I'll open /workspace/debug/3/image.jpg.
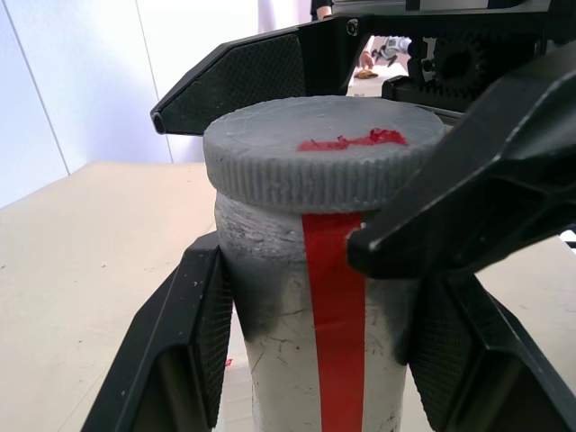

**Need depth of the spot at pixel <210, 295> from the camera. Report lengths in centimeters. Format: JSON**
{"result_cm": 6.9}

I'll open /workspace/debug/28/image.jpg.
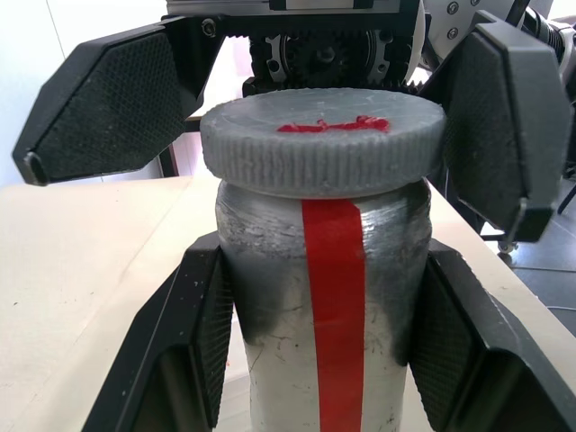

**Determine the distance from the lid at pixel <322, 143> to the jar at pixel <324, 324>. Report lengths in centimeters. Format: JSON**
{"result_cm": 3.4}

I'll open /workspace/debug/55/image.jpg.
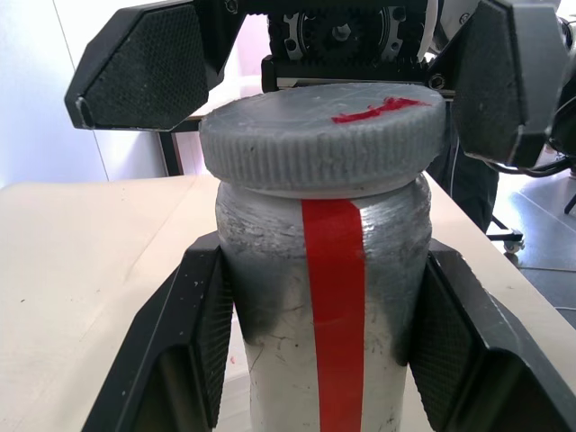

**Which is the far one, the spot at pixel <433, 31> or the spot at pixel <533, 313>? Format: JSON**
{"result": "spot at pixel <533, 313>"}

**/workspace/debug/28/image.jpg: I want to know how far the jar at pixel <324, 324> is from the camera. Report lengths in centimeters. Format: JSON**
{"result_cm": 6.8}

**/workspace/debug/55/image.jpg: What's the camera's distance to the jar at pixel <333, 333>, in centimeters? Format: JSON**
{"result_cm": 6.8}

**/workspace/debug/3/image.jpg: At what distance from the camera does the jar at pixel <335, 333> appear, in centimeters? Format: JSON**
{"result_cm": 6.8}

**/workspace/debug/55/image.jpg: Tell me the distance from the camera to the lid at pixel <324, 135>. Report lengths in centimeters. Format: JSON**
{"result_cm": 5.5}

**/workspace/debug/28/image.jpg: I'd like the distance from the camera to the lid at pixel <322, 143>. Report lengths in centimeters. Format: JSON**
{"result_cm": 5.6}

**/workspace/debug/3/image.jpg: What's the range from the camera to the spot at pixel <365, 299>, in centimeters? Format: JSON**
{"result_cm": 6.6}

